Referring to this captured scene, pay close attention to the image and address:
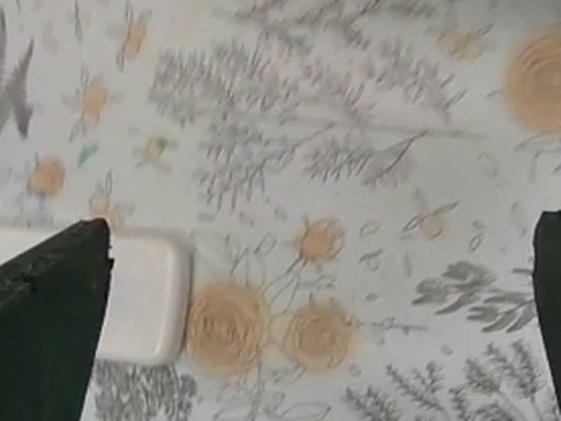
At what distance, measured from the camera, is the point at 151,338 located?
0.338 metres

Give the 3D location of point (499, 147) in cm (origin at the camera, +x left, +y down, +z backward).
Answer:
(-8.8, -2.5, -31.6)

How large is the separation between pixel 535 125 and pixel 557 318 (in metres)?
0.192

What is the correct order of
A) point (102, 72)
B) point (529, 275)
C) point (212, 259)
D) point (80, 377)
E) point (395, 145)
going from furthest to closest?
1. point (102, 72)
2. point (212, 259)
3. point (395, 145)
4. point (529, 275)
5. point (80, 377)

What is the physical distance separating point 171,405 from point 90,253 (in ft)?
0.726

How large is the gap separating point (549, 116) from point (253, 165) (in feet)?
0.416

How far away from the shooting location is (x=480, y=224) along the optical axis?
31.5cm

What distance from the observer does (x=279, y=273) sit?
340 mm

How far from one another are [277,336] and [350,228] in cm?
5.4

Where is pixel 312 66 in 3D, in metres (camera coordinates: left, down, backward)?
(-0.014, -0.064, -0.348)

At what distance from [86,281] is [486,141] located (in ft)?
0.708

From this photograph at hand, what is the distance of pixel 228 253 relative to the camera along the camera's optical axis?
0.350 m

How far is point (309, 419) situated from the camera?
32.8cm

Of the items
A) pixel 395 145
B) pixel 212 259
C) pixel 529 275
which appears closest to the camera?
pixel 529 275

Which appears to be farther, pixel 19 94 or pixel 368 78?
pixel 19 94

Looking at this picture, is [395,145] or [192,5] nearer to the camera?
[395,145]

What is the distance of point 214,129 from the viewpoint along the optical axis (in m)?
0.360

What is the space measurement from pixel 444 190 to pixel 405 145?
0.025 meters

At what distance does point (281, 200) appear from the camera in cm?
34.5

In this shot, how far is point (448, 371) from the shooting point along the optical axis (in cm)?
31.2

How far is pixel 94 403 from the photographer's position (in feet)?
1.187

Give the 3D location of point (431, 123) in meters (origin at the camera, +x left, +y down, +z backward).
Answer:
(-0.063, -0.036, -0.326)

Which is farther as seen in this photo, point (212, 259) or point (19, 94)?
point (19, 94)
